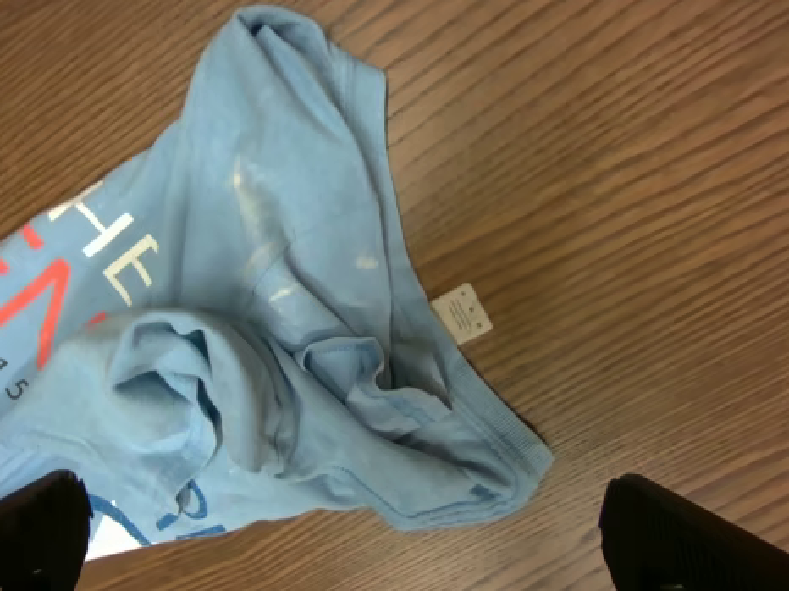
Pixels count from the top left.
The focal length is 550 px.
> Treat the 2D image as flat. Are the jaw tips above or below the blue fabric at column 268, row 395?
below
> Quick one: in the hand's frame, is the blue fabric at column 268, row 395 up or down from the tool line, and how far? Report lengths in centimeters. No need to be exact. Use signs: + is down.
6
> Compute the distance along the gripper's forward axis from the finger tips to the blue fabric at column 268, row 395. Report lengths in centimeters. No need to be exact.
13
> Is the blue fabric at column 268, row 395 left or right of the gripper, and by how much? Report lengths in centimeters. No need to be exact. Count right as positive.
-3
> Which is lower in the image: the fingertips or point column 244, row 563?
point column 244, row 563
